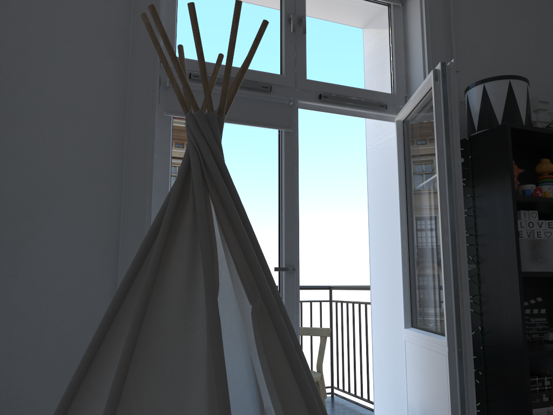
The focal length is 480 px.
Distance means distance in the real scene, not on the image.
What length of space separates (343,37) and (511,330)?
1535 millimetres

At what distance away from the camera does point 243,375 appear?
132 cm

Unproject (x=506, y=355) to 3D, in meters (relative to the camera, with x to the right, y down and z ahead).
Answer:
(0.91, 0.57, 1.89)

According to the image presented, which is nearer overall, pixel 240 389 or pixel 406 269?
pixel 240 389

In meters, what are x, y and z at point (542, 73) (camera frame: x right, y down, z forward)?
(1.48, -0.77, 2.66)

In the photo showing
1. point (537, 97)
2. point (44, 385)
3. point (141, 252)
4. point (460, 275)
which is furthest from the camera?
point (537, 97)

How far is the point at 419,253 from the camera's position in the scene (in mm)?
2100

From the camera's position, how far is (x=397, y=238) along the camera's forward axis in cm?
246

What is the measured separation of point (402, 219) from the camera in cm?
228

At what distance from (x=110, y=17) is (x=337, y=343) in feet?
10.9

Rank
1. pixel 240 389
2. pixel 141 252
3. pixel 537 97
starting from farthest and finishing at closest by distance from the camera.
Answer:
pixel 537 97
pixel 240 389
pixel 141 252

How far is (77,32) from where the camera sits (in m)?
1.77

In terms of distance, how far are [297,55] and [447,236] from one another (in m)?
1.09

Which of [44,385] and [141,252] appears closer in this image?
[141,252]

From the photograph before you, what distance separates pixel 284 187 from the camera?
2.12m

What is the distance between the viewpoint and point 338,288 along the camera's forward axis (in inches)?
169

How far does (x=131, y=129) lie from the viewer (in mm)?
1752

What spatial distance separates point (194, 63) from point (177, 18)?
213 mm

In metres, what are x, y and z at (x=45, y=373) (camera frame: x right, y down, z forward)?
(-0.76, 0.53, 1.57)

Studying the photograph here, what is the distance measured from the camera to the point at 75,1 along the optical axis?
1.78 metres

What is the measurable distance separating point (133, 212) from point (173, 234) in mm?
676

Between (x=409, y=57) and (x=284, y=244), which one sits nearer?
(x=284, y=244)

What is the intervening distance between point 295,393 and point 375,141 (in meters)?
1.95
